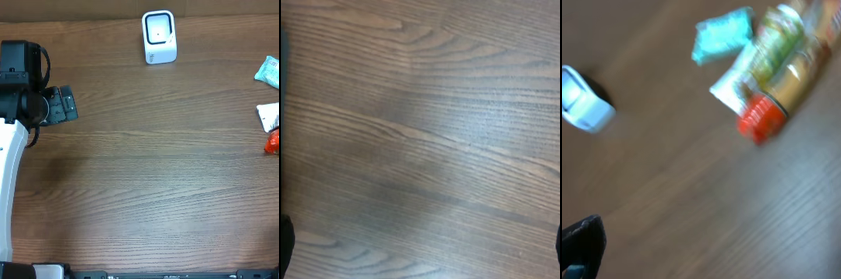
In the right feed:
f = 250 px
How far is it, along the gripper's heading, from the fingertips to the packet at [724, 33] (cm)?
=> 45 cm.
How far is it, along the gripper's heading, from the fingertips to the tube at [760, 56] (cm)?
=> 31 cm.
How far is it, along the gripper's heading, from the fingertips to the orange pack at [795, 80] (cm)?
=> 30 cm.
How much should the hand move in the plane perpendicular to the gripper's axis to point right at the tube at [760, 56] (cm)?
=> Right by 5 cm; up by 3 cm.
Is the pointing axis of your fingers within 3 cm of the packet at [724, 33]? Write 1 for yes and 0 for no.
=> 0
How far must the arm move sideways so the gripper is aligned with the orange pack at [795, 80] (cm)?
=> Right by 10 cm.
